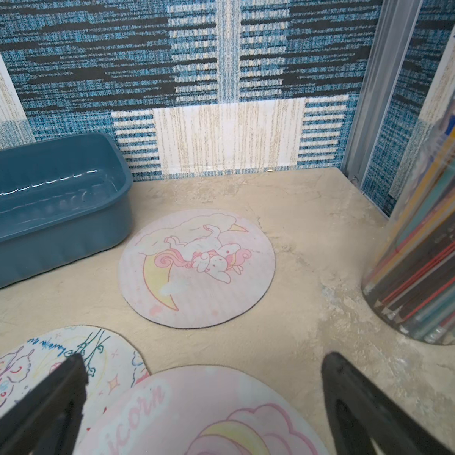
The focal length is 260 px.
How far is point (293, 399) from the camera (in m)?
0.188
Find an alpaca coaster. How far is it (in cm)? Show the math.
Position in the image: (197, 261)
Opposite edges: (119, 278), (274, 258)
Size in pixels = sqrt((274 - 119)^2 + (278 - 258)^2) = 156 px
Actual size: about 17.8 cm
Depth = focal length * actual size / size in pixels = 260 * 17.8 / 156 = 29.7 cm
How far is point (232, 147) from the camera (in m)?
0.461
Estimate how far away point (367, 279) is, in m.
0.243
